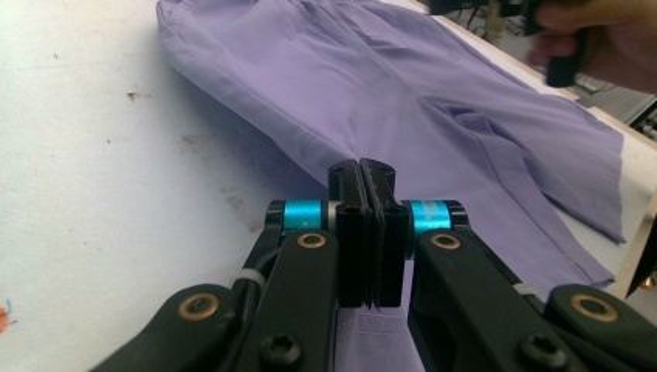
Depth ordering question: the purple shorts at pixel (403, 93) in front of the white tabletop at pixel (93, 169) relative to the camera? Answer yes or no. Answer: No
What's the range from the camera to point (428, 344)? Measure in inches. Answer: 3 inches
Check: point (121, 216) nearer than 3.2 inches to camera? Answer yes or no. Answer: No
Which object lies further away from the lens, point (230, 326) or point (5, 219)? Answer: Point (5, 219)
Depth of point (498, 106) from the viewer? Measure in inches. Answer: 13 inches
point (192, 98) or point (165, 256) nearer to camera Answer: Point (165, 256)
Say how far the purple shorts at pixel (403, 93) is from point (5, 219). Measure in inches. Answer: 11 inches
